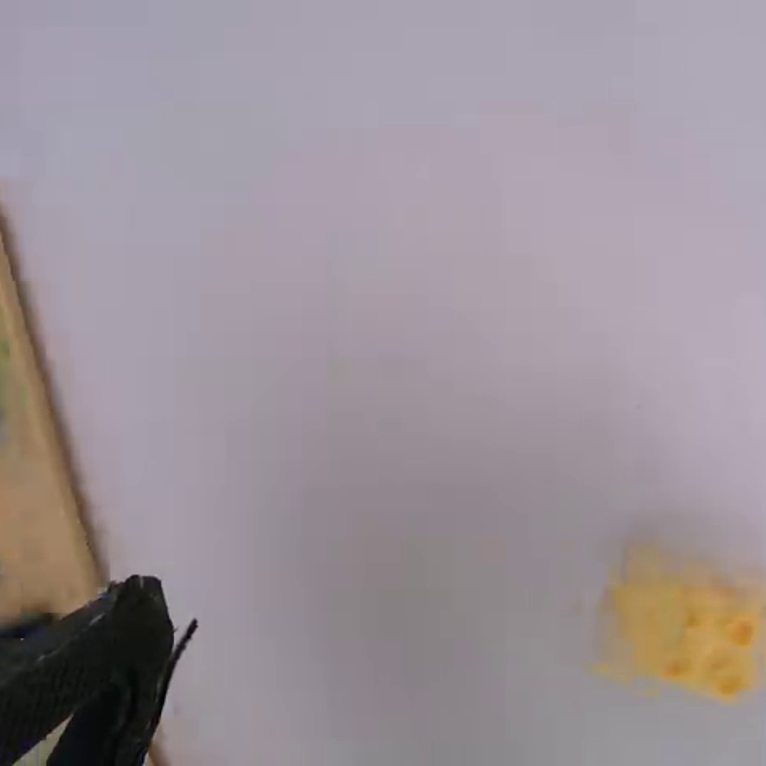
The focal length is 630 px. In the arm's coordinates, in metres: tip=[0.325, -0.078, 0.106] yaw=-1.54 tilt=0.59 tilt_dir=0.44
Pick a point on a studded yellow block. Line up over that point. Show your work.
Studded yellow block: pixel (690, 627)
Where the gripper would land: (568, 510)
Offset right in the image ≈ 0.040 m
Offset up in the image ≈ -0.035 m
Image right, in the arm's axes = (cos(yaw), sin(yaw)) = (cos(-1.54), sin(-1.54)) = (0.031, -1.000)
Image up, in the arm's axes = (-sin(yaw), cos(yaw)) = (1.000, 0.031)
Move = offset right × image right + offset up × image up = 0.040 × (0.031, -1.000) + (-0.035) × (1.000, 0.031) = (-0.034, -0.041) m
Target = tip + move = (0.325, -0.078) + (-0.034, -0.041) = (0.291, -0.119) m
Distance to move = √((-0.034)² + (-0.041)²) = 0.053 m
Lined up before moving (within 0.02 m)? 0.053 ≥ 0.02, so no
